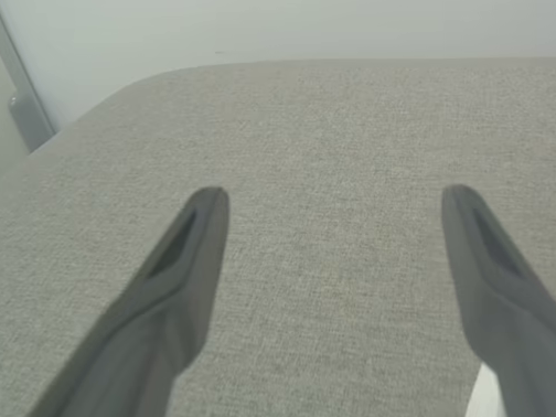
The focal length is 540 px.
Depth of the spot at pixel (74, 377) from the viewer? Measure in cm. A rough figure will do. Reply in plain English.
The spot at pixel (74, 377) appears at a camera distance of 7 cm.
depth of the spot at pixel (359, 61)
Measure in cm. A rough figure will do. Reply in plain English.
In camera coordinates, the spot at pixel (359, 61) has a depth of 48 cm.
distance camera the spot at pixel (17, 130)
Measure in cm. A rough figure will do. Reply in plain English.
The distance between the lens and the spot at pixel (17, 130) is 92 cm.
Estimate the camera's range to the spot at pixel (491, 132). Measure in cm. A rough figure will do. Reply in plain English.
The spot at pixel (491, 132) is at a depth of 32 cm.
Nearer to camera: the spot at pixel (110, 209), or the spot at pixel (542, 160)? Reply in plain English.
Out of the spot at pixel (110, 209) and the spot at pixel (542, 160), closest to the camera is the spot at pixel (542, 160).
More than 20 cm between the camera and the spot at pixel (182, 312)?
Nope
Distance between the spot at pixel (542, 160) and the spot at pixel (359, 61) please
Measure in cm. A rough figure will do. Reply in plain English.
The real-world distance between the spot at pixel (542, 160) and the spot at pixel (359, 61) is approximately 23 cm.
